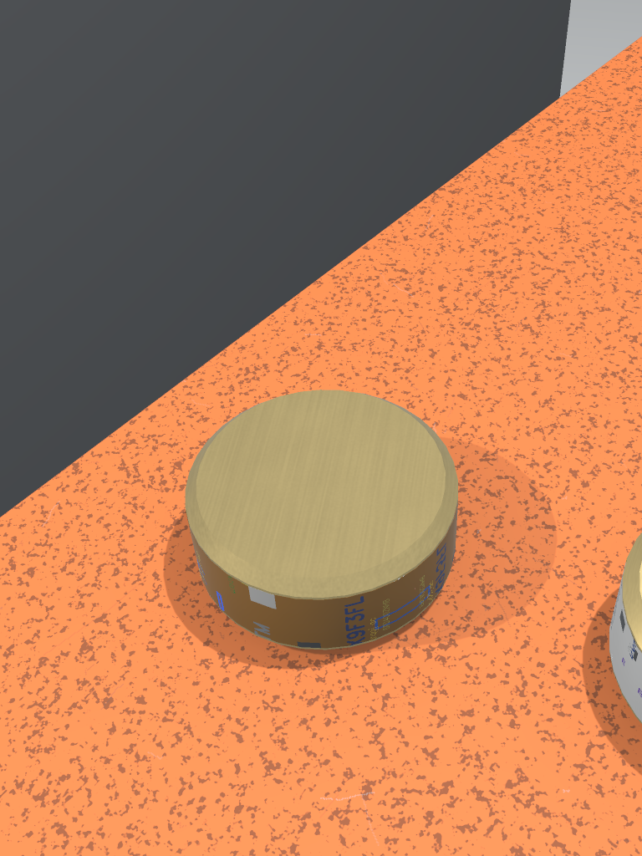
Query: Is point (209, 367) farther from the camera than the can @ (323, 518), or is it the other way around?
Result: point (209, 367)
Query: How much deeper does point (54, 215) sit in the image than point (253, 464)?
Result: 337 mm
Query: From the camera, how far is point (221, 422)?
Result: 398 mm
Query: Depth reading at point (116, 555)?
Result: 357 mm
